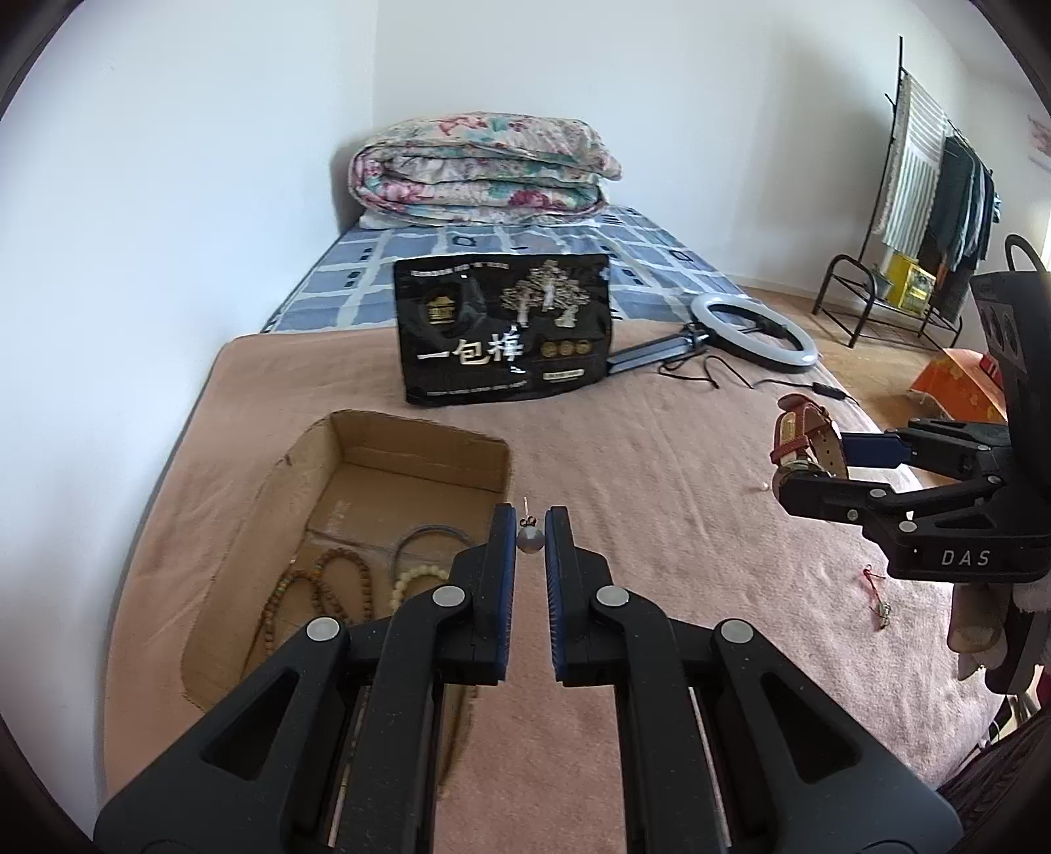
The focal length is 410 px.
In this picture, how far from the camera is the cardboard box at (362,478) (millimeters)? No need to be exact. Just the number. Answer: 338
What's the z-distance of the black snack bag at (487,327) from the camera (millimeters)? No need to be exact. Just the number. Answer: 414
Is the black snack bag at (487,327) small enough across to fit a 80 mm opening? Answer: No
